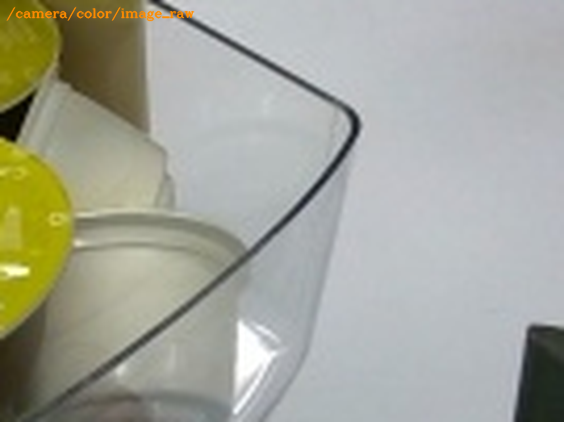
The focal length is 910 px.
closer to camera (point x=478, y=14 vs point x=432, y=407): point x=432, y=407
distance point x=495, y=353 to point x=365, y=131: 145 mm
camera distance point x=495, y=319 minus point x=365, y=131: -98 mm
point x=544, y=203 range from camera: 396 mm
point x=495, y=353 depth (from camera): 326 mm
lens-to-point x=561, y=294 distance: 351 mm
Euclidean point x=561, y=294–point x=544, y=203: 56 mm
